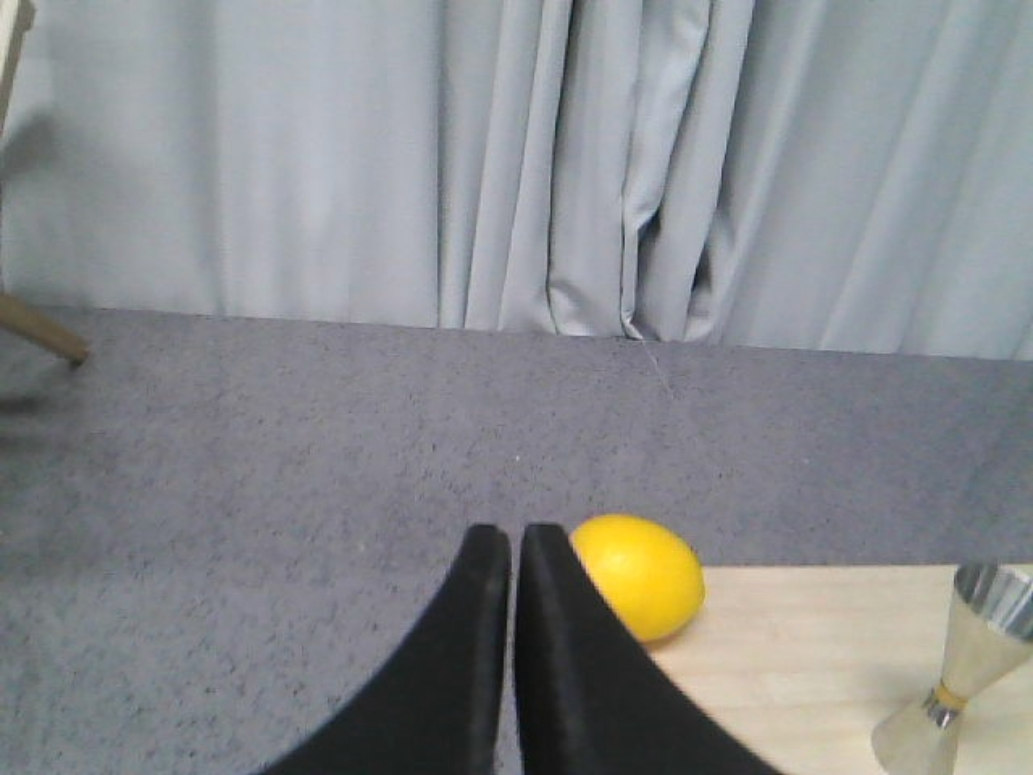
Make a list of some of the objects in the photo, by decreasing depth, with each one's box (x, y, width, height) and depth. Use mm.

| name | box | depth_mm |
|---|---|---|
| gray curtain | [0, 0, 1033, 358] | 761 |
| yellow lemon | [570, 513, 135, 130] | 424 |
| metal jigger | [872, 563, 161, 212] | 350 |

